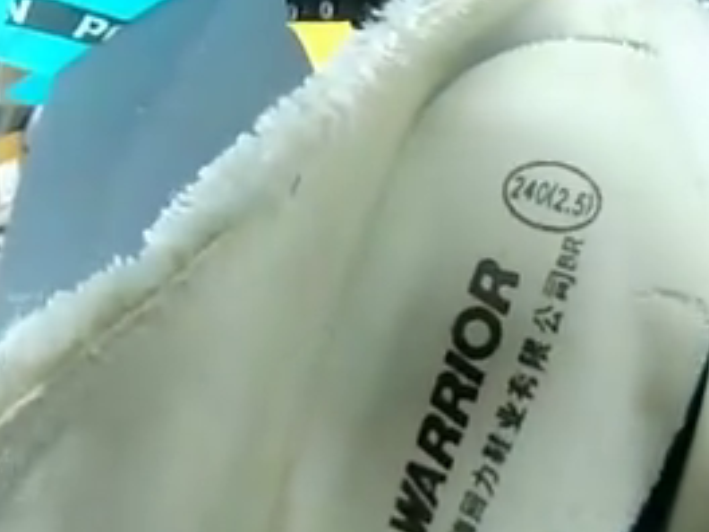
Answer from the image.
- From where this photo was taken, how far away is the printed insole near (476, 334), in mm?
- 90mm.
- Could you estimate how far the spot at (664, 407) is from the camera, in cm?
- 7.2cm.
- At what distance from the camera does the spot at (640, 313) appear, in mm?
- 77mm.
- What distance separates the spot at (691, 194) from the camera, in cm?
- 7.7cm.
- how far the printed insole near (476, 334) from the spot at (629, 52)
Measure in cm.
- 5.7cm.
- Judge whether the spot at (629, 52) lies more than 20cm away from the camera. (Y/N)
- N.
